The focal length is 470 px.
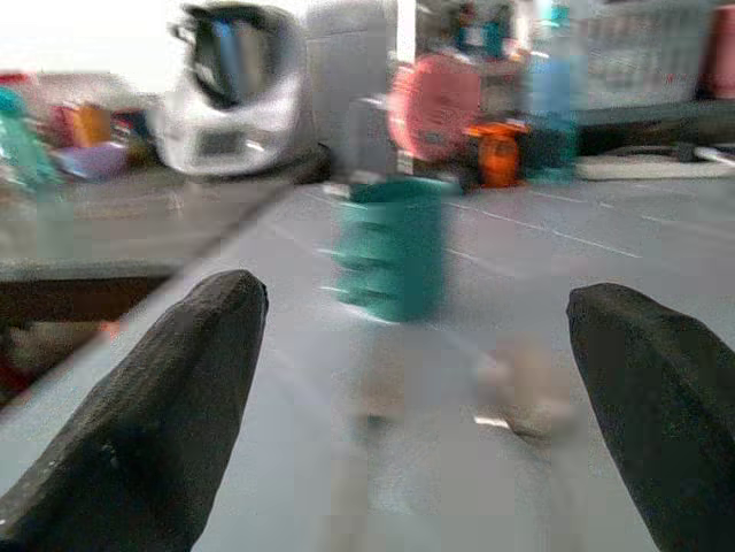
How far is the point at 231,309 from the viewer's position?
8.0 centimetres

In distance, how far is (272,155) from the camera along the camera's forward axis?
83.9 centimetres

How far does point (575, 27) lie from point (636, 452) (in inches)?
26.95

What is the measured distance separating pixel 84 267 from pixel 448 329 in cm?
43.4

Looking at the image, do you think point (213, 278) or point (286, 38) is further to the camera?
point (286, 38)

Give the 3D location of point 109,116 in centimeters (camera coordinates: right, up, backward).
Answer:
(-62.7, 37.2, -112.4)

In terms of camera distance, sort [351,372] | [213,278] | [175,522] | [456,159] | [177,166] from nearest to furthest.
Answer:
[175,522] → [213,278] → [351,372] → [456,159] → [177,166]

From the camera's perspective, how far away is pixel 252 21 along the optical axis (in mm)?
841

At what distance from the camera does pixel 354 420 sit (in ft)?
0.784

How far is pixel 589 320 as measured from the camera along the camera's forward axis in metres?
0.094

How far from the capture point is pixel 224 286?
87 mm

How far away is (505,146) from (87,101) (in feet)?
3.257

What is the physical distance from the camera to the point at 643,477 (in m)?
0.076

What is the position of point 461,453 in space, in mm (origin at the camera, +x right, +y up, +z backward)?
(43, -84, -213)

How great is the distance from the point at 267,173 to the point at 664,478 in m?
0.872

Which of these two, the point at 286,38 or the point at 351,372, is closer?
the point at 351,372

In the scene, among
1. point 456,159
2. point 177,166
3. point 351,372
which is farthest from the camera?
point 177,166

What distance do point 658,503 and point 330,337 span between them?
0.257 meters

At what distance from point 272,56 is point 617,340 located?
3.095 ft

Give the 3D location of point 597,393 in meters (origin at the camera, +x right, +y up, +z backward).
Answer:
(0.045, -0.024, -0.091)

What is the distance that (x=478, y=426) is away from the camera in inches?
8.98

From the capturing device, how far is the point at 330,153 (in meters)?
1.102

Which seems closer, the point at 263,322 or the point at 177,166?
the point at 263,322
